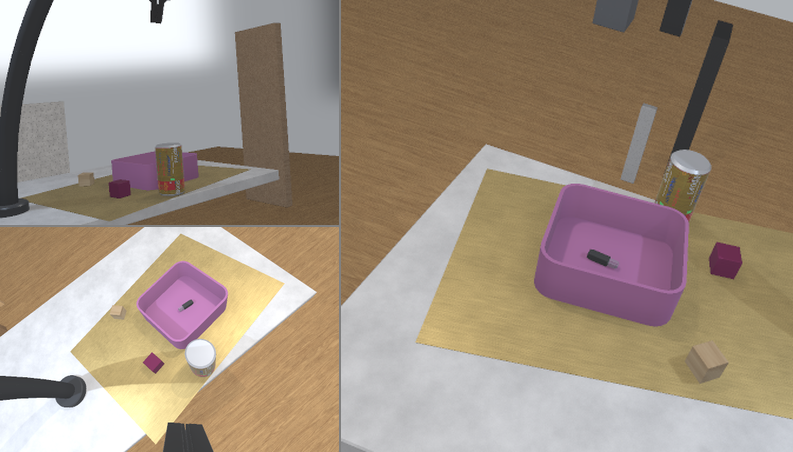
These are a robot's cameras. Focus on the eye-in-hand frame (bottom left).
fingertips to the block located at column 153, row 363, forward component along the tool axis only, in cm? 40.0
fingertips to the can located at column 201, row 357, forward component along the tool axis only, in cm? 29.8
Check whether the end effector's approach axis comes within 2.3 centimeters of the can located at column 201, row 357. Nope
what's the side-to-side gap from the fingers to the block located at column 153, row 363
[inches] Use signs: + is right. -2.3
